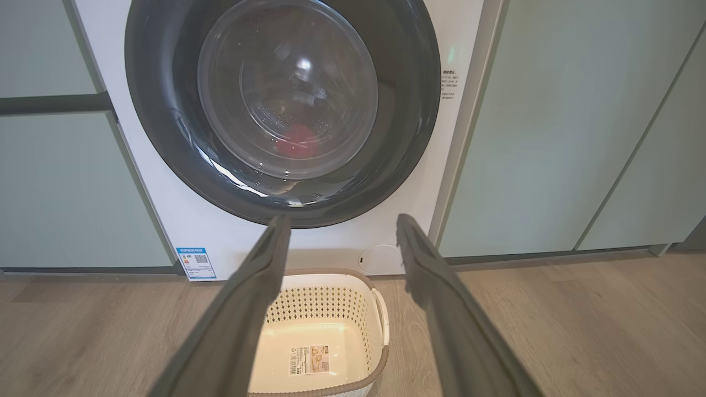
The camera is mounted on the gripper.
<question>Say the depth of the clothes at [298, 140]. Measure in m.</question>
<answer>Around 0.51 m</answer>
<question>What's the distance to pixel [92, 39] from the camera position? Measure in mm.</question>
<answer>Around 376 mm</answer>
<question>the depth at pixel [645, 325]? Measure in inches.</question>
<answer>Around 25 in</answer>
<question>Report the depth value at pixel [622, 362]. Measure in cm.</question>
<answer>Around 56 cm</answer>
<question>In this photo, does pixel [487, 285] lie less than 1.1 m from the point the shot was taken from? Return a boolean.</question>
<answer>True</answer>
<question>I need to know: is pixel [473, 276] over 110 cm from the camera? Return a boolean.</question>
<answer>False</answer>
